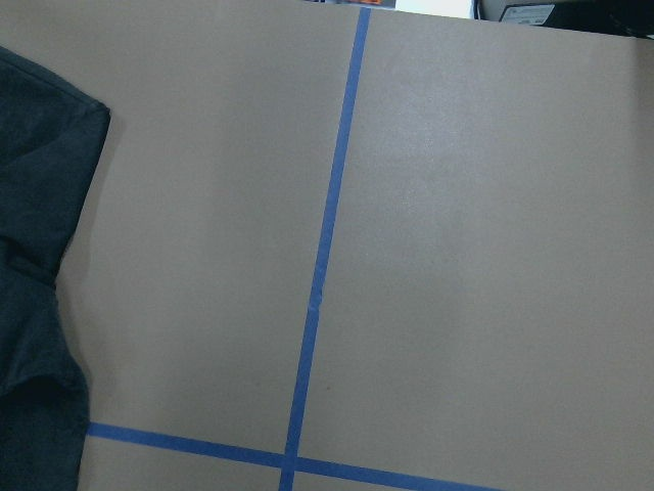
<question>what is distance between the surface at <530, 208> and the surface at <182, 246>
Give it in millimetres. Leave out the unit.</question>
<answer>296</answer>
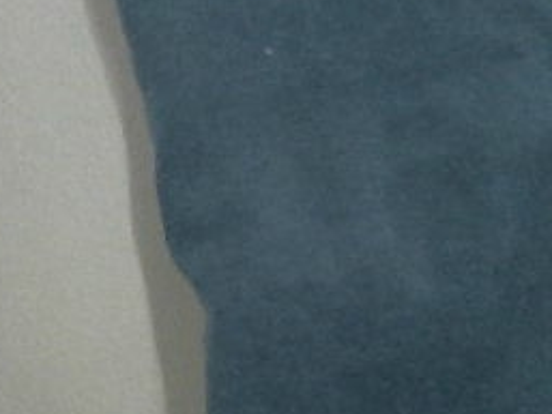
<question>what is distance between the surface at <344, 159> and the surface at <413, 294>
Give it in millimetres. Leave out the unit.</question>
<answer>30</answer>
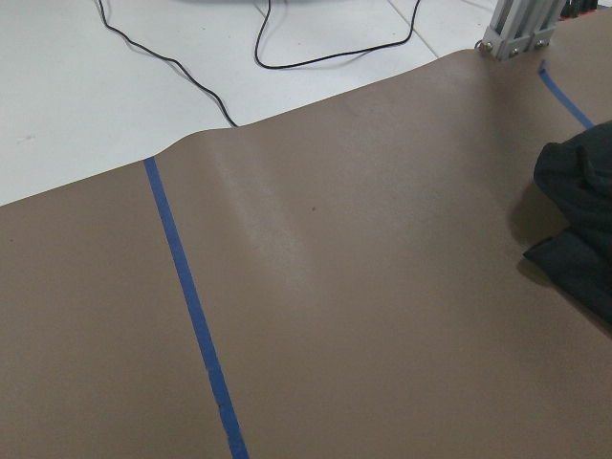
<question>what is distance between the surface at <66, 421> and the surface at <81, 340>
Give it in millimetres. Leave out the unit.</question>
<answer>57</answer>
